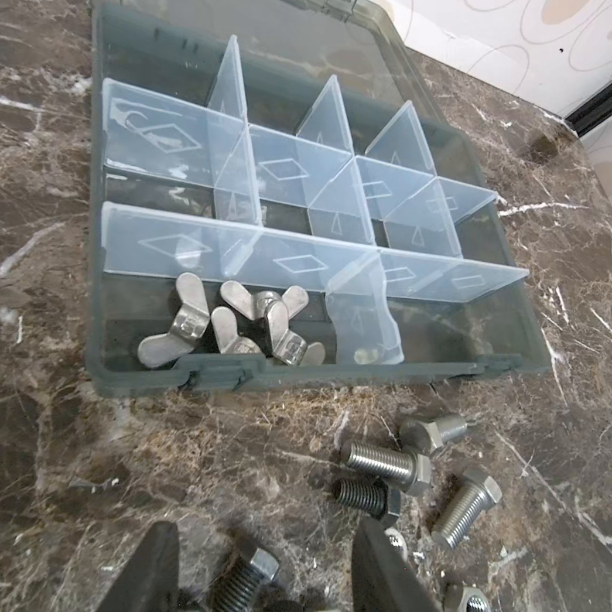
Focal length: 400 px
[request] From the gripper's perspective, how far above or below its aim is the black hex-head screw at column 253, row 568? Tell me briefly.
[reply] A correction of 85 millimetres down.
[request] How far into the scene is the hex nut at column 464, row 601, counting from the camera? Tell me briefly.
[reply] 224 millimetres from the camera.
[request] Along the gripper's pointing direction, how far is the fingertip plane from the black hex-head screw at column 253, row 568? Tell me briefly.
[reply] 48 millimetres more.
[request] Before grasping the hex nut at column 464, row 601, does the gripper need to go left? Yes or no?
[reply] no
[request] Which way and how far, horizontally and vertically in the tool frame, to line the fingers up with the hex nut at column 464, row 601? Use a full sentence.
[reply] It's 115 millimetres to the right and 147 millimetres down in the gripper's frame.
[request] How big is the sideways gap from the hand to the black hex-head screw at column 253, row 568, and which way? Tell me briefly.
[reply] Estimate: 4 millimetres to the left.
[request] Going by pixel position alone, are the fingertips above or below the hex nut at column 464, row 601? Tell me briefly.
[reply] In the photo, the fingertips are above the hex nut at column 464, row 601.
